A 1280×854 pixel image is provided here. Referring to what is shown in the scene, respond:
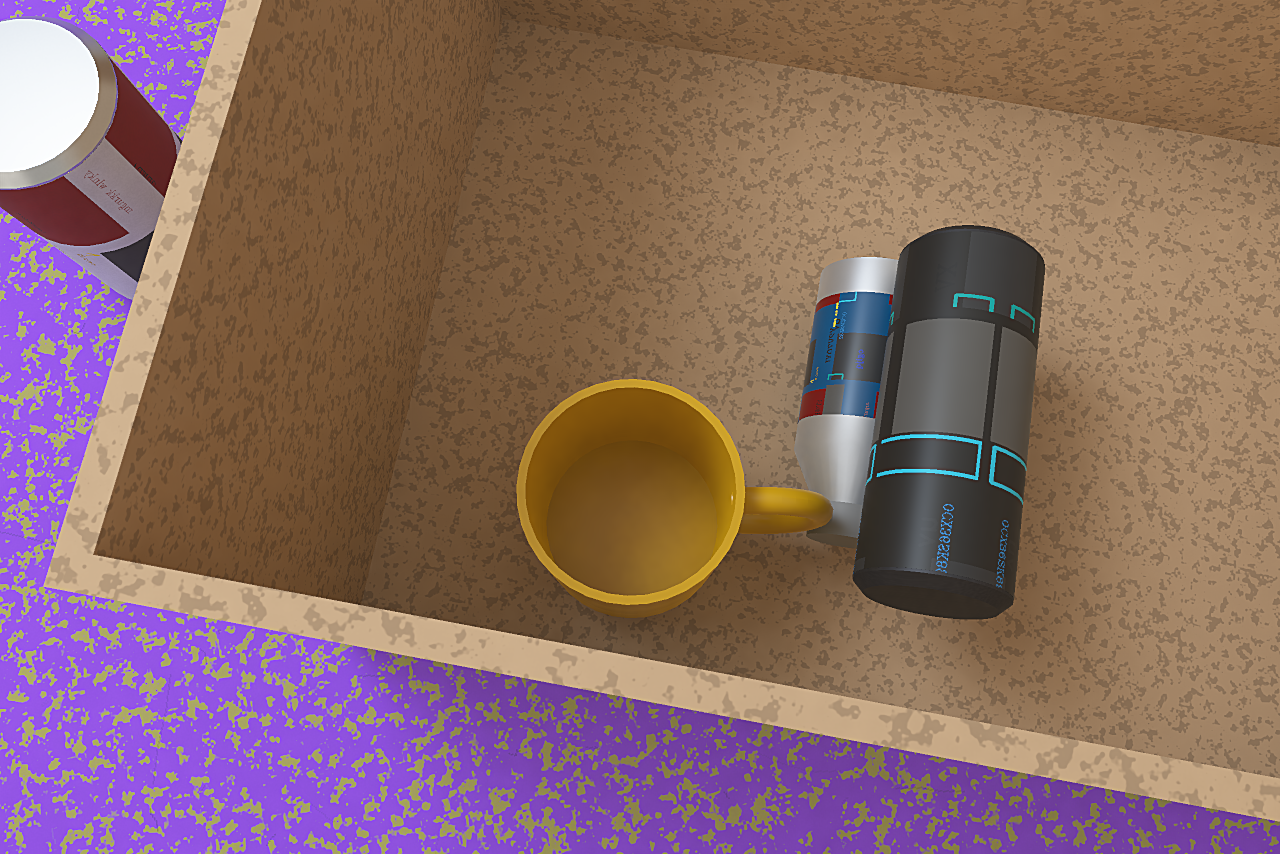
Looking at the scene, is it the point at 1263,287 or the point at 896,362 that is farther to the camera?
the point at 1263,287

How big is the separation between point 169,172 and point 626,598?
24.1cm

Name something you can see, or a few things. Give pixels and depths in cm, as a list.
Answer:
- mug [643, 497]: 43.9 cm

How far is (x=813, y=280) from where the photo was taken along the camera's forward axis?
1.527 ft

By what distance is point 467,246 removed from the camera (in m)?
0.469

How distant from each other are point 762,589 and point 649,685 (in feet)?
0.740

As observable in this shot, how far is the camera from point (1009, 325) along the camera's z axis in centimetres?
35.8

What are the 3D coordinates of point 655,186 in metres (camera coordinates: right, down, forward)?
(0.007, -0.110, 0.476)

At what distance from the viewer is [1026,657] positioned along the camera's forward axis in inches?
16.85

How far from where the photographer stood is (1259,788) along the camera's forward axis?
0.210 metres

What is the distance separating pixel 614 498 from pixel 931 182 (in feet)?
0.677

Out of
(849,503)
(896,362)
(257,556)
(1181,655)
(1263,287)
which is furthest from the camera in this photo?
(1263,287)

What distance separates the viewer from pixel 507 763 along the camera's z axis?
0.421 m

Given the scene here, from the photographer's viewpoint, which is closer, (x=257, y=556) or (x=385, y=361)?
(x=257, y=556)

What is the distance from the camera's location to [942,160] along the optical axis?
1.572 ft

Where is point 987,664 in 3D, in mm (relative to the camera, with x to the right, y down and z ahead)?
(143, 98, 427)

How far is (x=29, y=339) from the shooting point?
461 millimetres

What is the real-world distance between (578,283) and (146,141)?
7.07 inches
